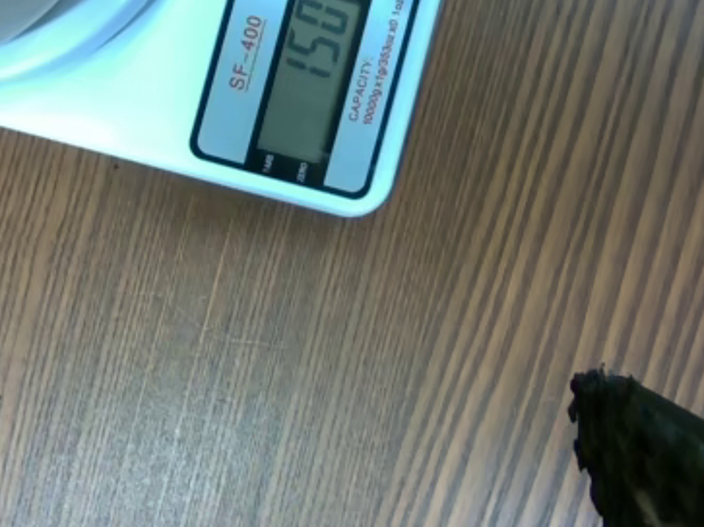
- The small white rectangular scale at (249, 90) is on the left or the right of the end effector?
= left
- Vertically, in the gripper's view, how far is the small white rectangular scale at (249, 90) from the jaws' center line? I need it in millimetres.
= 14 up
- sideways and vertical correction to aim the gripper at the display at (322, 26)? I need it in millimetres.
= 7 right / 31 up
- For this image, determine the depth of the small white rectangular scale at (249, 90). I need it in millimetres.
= 187
